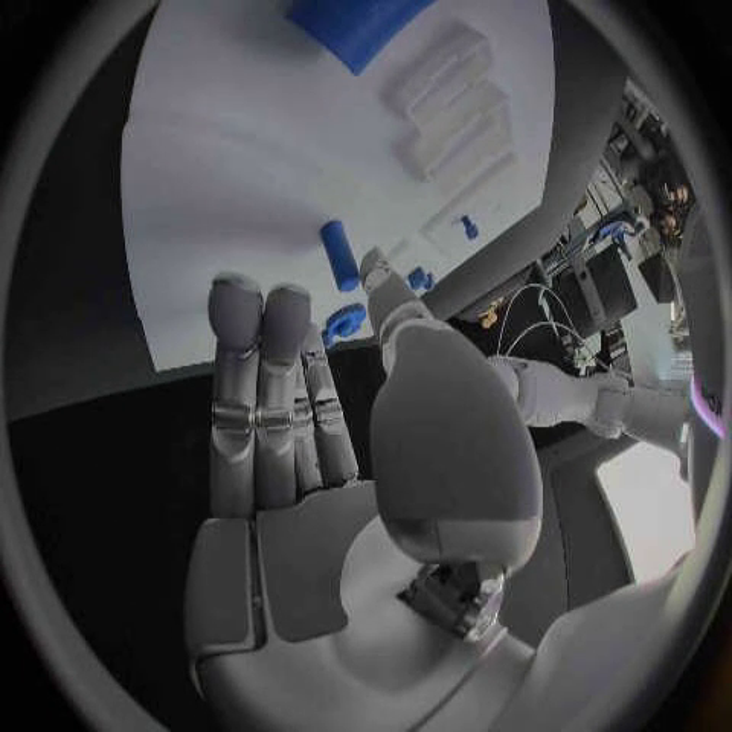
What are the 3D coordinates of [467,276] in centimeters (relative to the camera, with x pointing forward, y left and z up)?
(38.2, -22.4, 15.0)

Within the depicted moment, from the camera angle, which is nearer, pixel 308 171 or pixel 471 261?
pixel 308 171

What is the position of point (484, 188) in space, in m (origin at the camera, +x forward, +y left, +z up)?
(0.145, -0.116, 0.134)

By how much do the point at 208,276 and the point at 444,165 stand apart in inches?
7.08

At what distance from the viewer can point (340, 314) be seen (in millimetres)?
270

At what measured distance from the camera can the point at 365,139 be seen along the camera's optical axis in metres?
0.09

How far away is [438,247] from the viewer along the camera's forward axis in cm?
22.5

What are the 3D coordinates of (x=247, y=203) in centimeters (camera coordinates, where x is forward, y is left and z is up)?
(8.4, 5.8, 6.7)

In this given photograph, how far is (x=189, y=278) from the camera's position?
0.10 meters

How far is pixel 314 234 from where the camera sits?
0.420 ft

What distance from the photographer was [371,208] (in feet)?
0.44

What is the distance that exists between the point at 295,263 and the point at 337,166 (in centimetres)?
6.7

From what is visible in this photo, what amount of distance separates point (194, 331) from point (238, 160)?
0.453 feet

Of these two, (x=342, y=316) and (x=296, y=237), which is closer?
(x=296, y=237)

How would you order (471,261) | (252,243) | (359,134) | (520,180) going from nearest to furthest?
(359,134), (252,243), (520,180), (471,261)

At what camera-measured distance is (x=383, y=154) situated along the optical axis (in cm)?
9.9

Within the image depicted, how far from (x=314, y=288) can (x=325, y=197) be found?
0.298 feet

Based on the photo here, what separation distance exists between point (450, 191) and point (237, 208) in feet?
0.55

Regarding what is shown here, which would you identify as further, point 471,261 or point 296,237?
point 471,261

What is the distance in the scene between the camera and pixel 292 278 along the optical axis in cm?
15.8

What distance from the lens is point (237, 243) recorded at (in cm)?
10.1

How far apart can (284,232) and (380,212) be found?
0.07m

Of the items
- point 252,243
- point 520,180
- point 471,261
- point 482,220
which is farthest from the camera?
point 471,261
